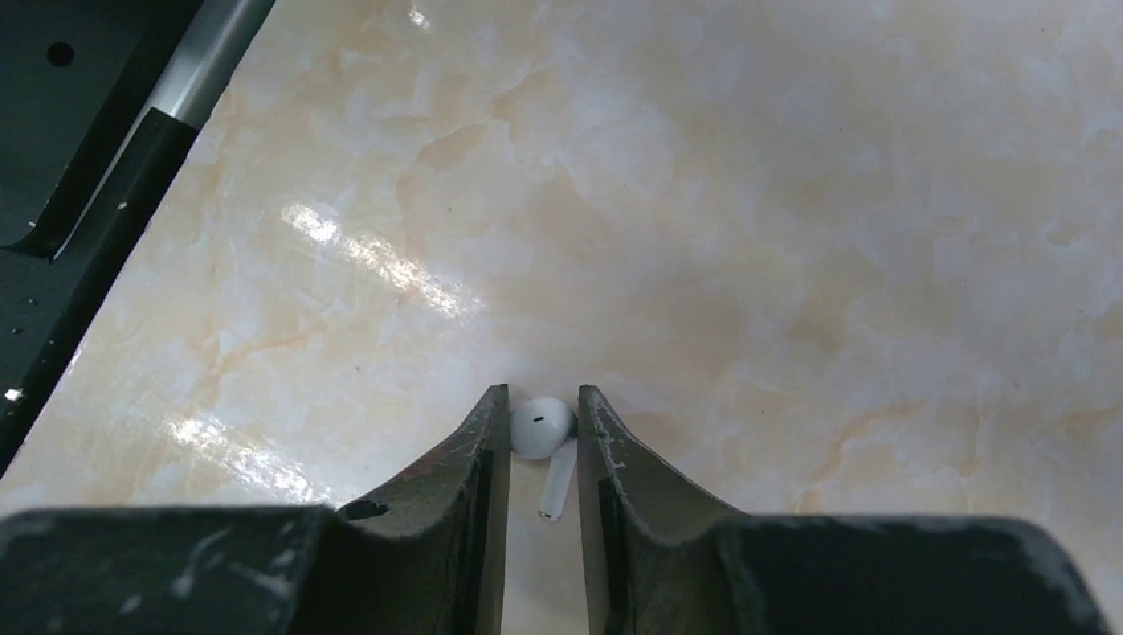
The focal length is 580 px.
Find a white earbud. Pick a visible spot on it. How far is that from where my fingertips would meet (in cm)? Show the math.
Where the fingertips would meet: at (546, 400), depth ~ 14.9 cm
White earbud: at (543, 420), depth ~ 14.5 cm
Forward = object depth - fingertip depth = 14.5 - 14.9 = -0.4 cm
Right of the fingertips ~ -0.1 cm
Down from the fingertips ~ 0.4 cm
Straight-line distance = sqrt(forward**2 + right**2 + down**2) = sqrt((-0.4)**2 + (-0.1)**2 + 0.4**2) = 0.6 cm
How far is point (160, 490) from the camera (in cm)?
14.8
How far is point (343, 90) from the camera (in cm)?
15.0
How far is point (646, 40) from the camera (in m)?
0.153
